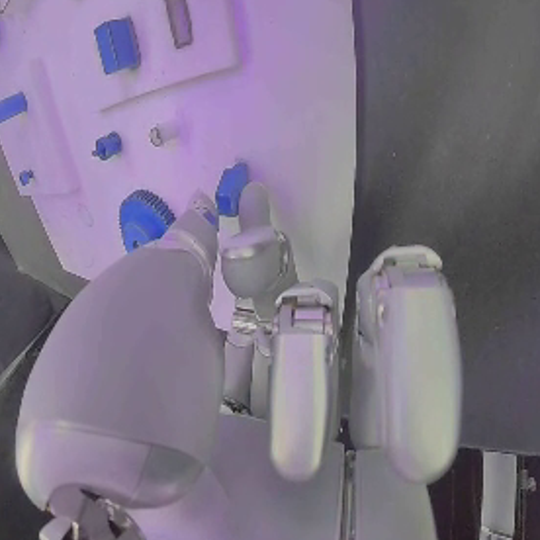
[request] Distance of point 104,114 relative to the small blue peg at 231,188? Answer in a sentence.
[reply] The actual distance between the small blue peg at 231,188 and point 104,114 is close to 4.5 inches.
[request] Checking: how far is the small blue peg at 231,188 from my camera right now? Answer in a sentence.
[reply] The estimated depth of the small blue peg at 231,188 from the camera is 5.0 inches.
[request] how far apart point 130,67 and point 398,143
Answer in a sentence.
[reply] Point 130,67 and point 398,143 sit about 5.4 inches from each other.
